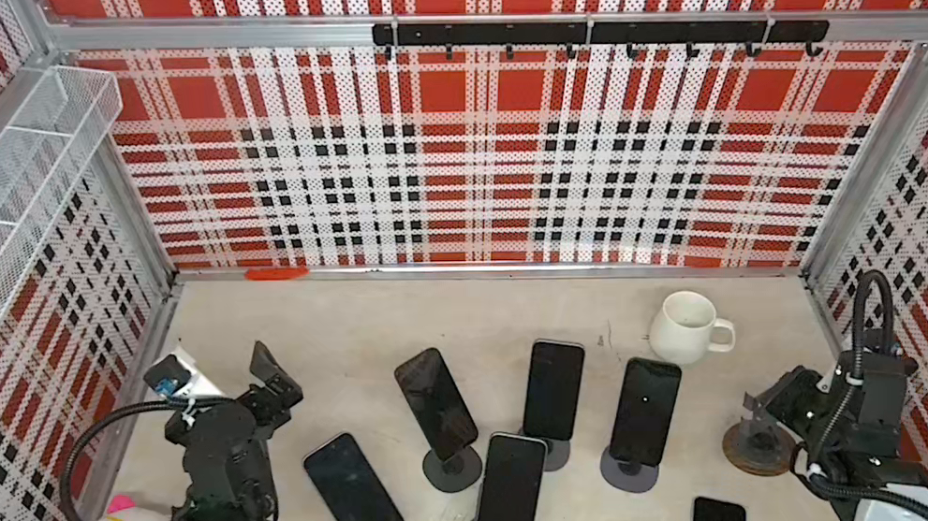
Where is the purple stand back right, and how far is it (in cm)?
(625, 475), 97.3 cm
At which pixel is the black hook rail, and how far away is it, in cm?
(508, 36), 89.0 cm
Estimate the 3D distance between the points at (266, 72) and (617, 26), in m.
0.490
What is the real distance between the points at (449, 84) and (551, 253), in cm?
39.6
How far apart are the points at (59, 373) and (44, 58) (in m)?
0.423
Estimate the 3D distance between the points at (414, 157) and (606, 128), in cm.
30.6
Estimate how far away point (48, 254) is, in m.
0.947
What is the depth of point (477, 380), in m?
1.088
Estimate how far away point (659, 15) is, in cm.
91.5
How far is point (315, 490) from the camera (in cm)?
82.0
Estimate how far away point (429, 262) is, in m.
1.278
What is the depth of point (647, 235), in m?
1.245
